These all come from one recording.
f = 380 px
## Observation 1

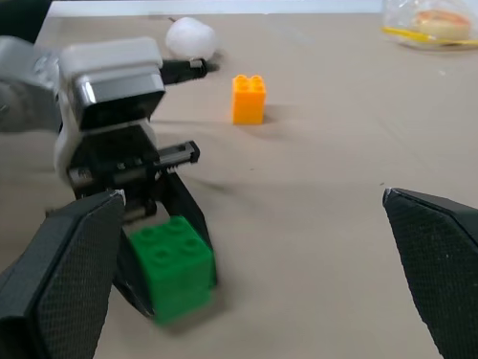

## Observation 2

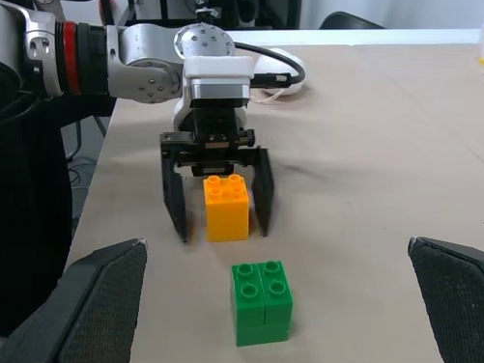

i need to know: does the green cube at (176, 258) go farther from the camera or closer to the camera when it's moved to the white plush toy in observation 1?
Farther.
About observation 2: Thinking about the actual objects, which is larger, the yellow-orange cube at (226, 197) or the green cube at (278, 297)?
The yellow-orange cube.
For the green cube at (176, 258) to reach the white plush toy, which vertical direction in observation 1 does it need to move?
Up.
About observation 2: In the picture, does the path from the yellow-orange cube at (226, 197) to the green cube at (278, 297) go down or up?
Down.
